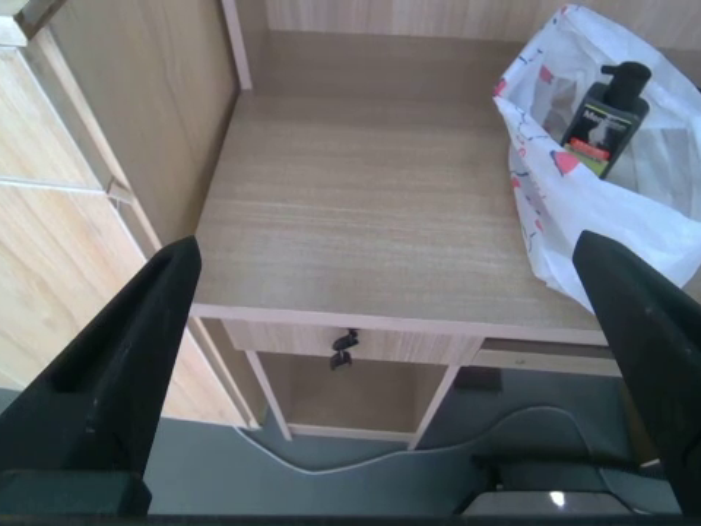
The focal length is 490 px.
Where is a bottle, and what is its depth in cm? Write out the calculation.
Position in the image: (611, 114)
Edges: (585, 98), (636, 129)
Span in the image = √((636 - 585)² + (129 - 98)²) = 60 px
Actual span ≈ 5.9 cm
Depth = focal length × actual span / span in the image = 490 × 5.9 / 60 = 48.2 cm
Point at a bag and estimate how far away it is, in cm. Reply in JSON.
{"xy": [565, 196], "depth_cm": 43.9}
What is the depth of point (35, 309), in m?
0.634
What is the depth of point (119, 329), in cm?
9.8
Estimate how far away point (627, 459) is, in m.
1.060
